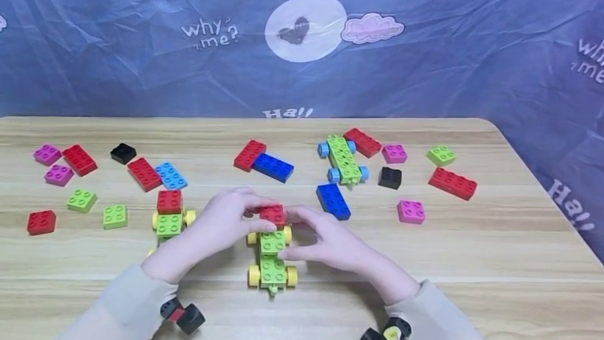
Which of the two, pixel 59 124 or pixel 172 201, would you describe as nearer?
pixel 172 201

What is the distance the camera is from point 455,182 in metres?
0.644

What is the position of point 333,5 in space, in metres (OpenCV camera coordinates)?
(0.047, -0.269, 0.526)

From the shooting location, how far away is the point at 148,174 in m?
0.571

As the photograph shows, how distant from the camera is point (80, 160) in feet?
1.855

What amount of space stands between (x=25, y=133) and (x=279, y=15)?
524 millimetres

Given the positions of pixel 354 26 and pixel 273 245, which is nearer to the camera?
pixel 273 245

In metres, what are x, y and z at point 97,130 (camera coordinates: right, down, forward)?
(-0.388, -0.081, 0.630)

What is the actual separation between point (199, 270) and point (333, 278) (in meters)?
0.185

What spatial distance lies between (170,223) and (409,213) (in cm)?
35.3

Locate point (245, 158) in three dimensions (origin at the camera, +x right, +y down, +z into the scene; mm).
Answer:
(-98, -22, 623)

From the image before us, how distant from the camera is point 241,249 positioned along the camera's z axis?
1.742 ft

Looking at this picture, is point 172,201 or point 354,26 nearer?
point 172,201

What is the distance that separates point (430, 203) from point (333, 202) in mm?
157

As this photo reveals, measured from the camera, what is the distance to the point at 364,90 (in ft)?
2.261

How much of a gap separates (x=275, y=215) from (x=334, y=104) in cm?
32.0

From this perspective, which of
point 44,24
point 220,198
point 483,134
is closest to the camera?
point 220,198

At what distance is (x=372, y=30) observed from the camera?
0.573m

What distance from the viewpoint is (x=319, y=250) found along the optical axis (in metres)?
0.465

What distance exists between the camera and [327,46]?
1.928 ft

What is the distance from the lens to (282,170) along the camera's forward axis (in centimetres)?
62.2

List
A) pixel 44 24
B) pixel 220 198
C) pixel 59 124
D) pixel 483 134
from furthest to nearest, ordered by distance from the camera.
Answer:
pixel 483 134 → pixel 59 124 → pixel 44 24 → pixel 220 198

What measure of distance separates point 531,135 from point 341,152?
1.119ft
